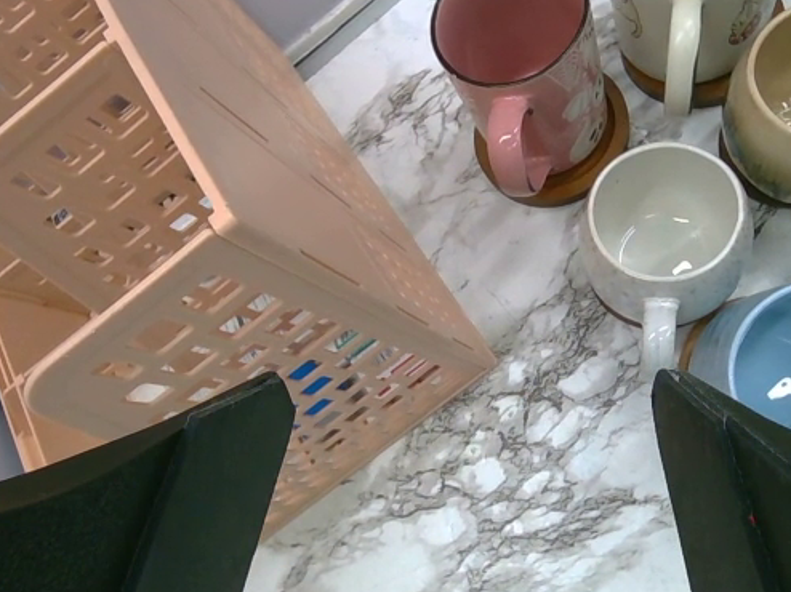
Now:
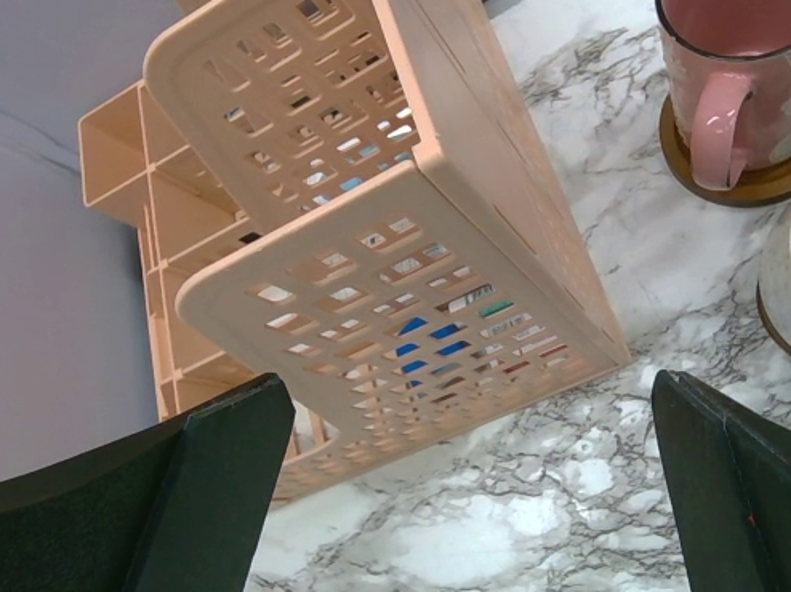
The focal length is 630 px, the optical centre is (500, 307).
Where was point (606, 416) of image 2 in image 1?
[486, 418]
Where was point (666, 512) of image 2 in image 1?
[557, 488]
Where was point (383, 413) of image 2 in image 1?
hidden
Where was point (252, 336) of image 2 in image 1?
[114, 415]
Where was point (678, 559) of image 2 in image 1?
[576, 527]
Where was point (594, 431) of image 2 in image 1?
[479, 433]
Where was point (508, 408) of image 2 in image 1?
[397, 433]
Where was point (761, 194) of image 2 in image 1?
[573, 191]
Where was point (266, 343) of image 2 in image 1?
[130, 418]
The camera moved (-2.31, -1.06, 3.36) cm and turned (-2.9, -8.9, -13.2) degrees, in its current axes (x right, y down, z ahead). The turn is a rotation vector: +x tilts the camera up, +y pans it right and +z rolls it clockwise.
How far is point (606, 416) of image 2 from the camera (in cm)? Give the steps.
In image 1: (486, 418)
Lens distortion: small
Without the rotation = (486, 418) rotated by (2.9, 8.9, 13.2) degrees = (562, 391)
Shift in x = 562 − 606 = -44 px
Pixels from centre = 562 − 500 = 62 px
Depth = (focal length × move right − pixels from centre × move ahead) ÷ shift = (630 × (-2.31) − 62 × 3.36) ÷ (-44) = (-1455.3 − 208.32) ÷ (-44) = -1663.62 ÷ (-44) = 37.8 cm
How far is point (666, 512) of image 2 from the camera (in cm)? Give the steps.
In image 1: (557, 488)
Lens distortion: small
Without the rotation = (557, 488) rotated by (2.9, 8.9, 13.2) degrees = (615, 477)
Shift in x = 615 − 666 = -51 px
Pixels from centre = 615 − 500 = 115 px
Depth = (focal length × move right − pixels from centre × move ahead) ÷ shift = (630 × (-2.31) − 115 × 3.36) ÷ (-51) = (-1455.3 − 386.4) ÷ (-51) = -1841.7 ÷ (-51) = 36.1 cm
